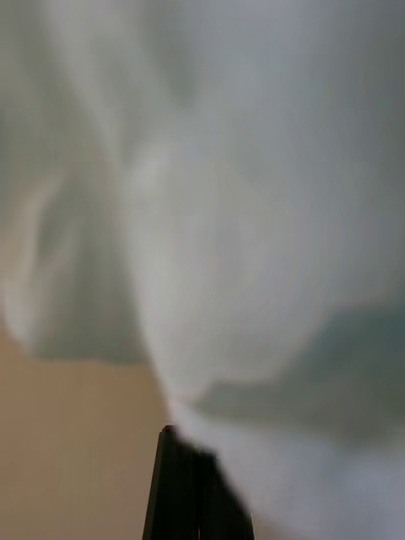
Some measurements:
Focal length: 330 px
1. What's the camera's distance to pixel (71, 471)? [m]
About 0.176 m.
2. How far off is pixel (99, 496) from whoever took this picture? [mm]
Roughly 173 mm.
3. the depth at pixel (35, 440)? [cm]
Around 18.1 cm.
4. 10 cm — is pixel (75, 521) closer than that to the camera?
no
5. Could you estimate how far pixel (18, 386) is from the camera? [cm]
It's roughly 18.5 cm from the lens.
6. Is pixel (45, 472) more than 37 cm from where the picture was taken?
no
